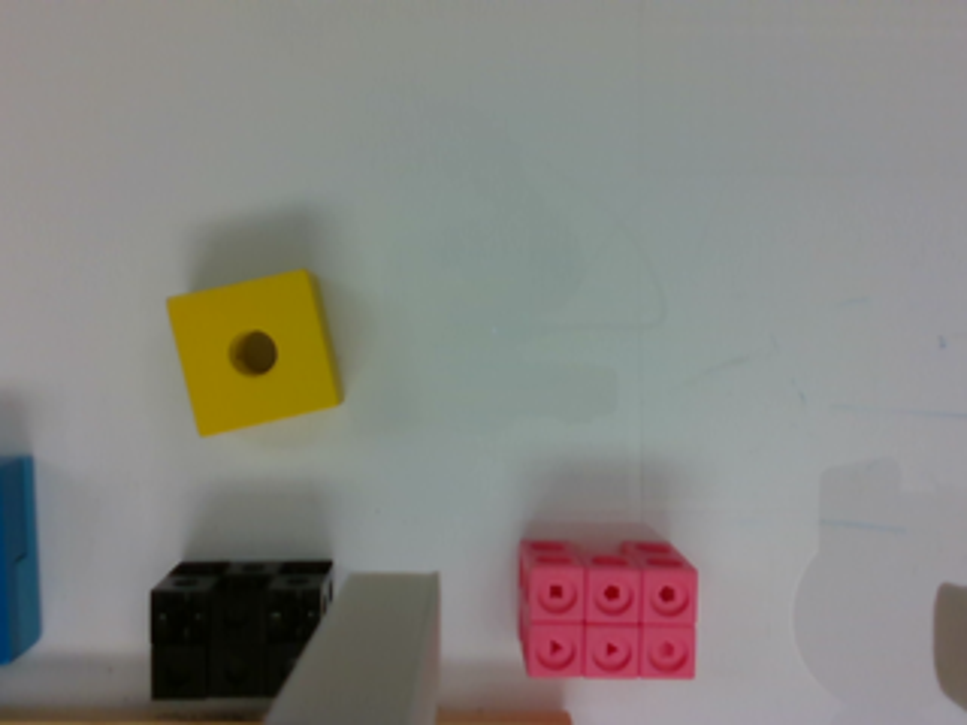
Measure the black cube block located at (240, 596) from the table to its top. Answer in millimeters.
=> 36 mm
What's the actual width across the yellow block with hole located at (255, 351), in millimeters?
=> 49 mm
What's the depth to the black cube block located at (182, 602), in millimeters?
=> 319 mm
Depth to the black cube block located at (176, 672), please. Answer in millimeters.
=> 322 mm
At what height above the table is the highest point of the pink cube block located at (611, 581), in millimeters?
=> 40 mm
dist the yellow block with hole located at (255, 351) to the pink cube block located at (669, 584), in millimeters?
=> 171 mm
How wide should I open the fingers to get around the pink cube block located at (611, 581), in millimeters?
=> 18 mm
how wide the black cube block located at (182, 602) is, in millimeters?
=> 19 mm
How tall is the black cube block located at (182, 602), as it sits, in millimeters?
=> 36 mm
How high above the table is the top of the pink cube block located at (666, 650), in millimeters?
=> 40 mm
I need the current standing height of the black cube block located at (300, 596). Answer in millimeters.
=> 36 mm
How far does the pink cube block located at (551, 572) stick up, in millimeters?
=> 40 mm
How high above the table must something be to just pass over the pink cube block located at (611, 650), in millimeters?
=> 40 mm
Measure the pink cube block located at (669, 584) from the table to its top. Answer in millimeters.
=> 40 mm
